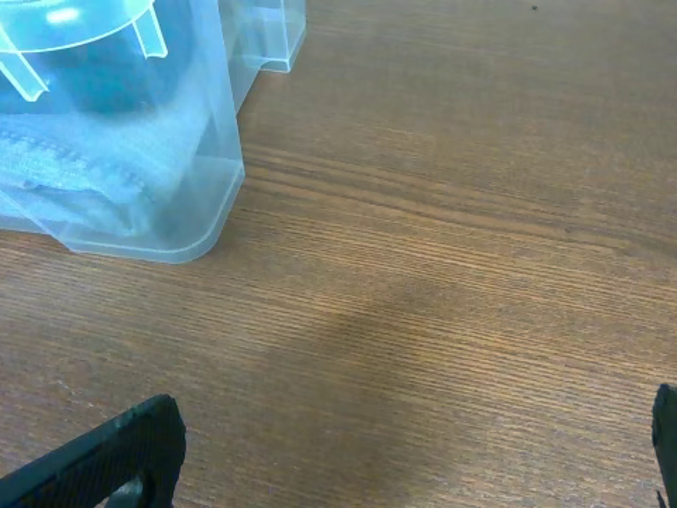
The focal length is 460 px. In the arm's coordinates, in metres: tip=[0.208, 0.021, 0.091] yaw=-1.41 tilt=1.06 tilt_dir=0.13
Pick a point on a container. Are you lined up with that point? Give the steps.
Container: at (100, 83)
Going straight down, the gripper lands at: (383, 497)
Error right in the picture: about -0.101 m
Error up in the picture: about 0.107 m
Picture right, in the arm's axes = (cos(yaw), sin(yaw)) = (cos(-1.41), sin(-1.41)) = (0.160, -0.987)
Picture up, in the arm's axes = (-sin(yaw), cos(yaw)) = (0.987, 0.160)
Move = error right * picture right + error up * picture up = -0.101 * (0.160, -0.987) + 0.107 * (0.987, 0.160) = (0.089, 0.117) m
Target = tip + move = (0.208, 0.021) + (0.089, 0.117) = (0.297, 0.138) m
Length of the move = sqrt(0.089^2 + 0.117^2) = 0.147 m
Lined up (within 0.02 m)? 0.147 >= 0.02, so no
